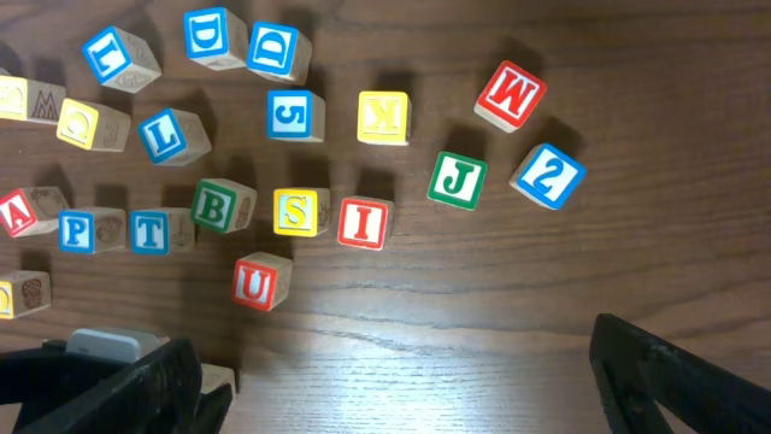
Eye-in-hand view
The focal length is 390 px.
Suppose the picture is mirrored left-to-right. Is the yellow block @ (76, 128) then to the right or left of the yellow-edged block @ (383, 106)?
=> Right
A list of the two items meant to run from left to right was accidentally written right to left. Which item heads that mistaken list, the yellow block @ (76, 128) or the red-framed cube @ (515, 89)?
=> The red-framed cube
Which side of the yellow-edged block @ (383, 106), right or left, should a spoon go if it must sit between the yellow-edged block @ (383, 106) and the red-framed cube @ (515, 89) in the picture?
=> Right
